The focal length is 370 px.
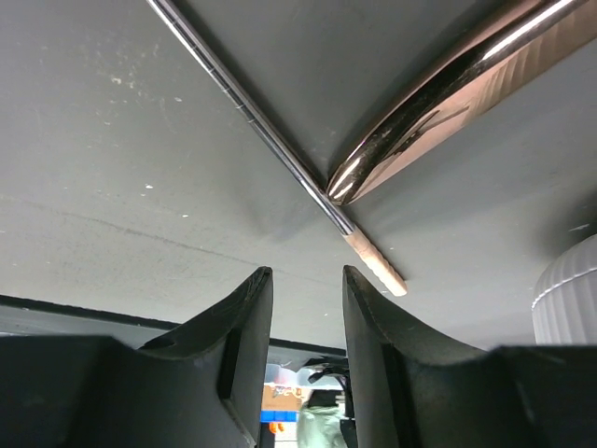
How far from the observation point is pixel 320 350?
1.471 feet

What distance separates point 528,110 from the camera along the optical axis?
84mm

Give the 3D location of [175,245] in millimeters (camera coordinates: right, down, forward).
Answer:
(-59, 9, 168)

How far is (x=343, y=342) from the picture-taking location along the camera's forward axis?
0.40 meters

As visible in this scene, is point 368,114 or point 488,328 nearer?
point 368,114

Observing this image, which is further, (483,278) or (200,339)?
(483,278)

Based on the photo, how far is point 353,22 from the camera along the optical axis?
67mm

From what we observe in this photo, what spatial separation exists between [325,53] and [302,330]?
31.3cm

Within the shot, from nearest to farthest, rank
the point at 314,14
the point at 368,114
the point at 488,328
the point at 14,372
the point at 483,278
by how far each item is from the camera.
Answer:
the point at 14,372 → the point at 314,14 → the point at 368,114 → the point at 483,278 → the point at 488,328

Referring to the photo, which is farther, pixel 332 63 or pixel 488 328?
pixel 488 328

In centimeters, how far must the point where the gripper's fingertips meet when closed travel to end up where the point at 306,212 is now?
2.8

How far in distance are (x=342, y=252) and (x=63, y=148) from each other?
0.11 metres

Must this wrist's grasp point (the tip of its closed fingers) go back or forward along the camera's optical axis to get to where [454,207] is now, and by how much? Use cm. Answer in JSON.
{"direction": "back", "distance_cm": 2.3}

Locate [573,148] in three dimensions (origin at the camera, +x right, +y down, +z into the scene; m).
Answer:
(0.072, -0.020, 0.095)

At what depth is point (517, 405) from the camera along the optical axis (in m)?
0.03

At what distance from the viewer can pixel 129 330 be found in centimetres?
36.9

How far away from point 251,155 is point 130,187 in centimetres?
4.8

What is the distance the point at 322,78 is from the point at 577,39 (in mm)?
48

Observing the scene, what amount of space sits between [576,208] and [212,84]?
125 millimetres

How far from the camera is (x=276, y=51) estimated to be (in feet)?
0.24

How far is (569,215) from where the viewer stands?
0.13 meters

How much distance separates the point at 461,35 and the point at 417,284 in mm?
159

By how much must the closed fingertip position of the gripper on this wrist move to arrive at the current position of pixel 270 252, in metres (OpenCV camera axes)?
(-0.017, -0.006, 0.023)

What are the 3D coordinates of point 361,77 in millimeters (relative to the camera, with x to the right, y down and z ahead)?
(12, -31, 78)

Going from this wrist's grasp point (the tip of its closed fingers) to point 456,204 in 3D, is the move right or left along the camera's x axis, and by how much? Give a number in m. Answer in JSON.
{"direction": "right", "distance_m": 0.052}

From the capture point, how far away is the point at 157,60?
0.249 feet

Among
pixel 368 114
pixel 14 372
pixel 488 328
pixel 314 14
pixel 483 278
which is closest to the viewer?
pixel 14 372
